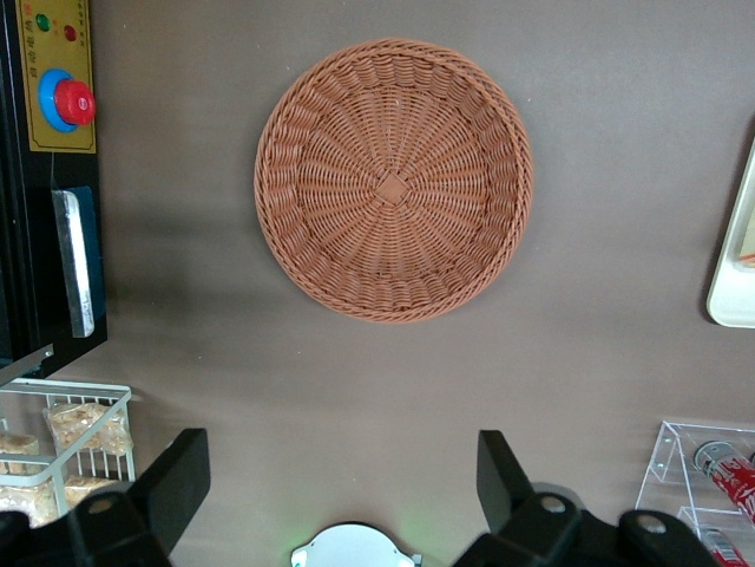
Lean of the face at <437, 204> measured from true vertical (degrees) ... 88
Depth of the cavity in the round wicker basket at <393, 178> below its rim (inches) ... 1.7
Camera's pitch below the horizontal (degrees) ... 73
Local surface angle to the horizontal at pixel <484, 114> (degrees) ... 63
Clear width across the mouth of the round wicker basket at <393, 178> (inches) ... 10.8
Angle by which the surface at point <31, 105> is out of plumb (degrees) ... 2
